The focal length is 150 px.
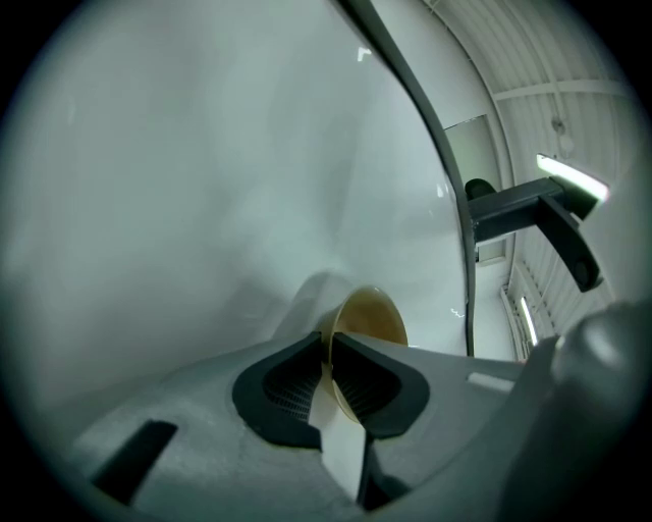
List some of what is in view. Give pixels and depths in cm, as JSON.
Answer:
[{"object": "bowl", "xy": [373, 318], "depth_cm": 14.7}]

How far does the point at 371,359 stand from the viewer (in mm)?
66

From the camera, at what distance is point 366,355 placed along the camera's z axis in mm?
70
